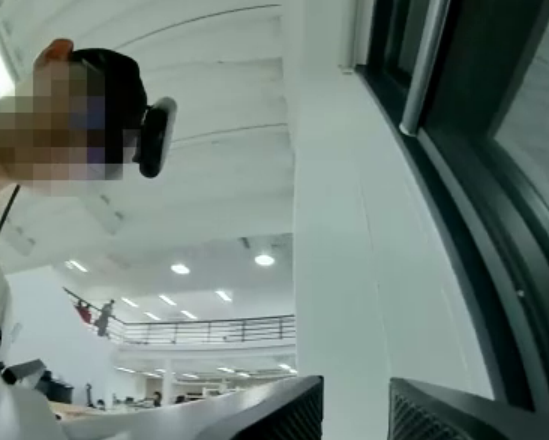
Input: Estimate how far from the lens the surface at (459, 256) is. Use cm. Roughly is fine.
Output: It's about 25 centimetres away.
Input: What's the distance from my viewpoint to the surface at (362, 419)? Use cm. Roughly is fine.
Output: It's 17 centimetres away.
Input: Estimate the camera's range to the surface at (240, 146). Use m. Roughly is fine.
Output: 1.66 metres from the camera.
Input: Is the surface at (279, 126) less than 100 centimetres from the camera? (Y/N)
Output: N
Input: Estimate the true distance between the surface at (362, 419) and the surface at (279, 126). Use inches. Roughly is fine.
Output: Just about 62 inches.
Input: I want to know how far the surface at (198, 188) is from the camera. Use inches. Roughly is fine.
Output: About 77 inches.
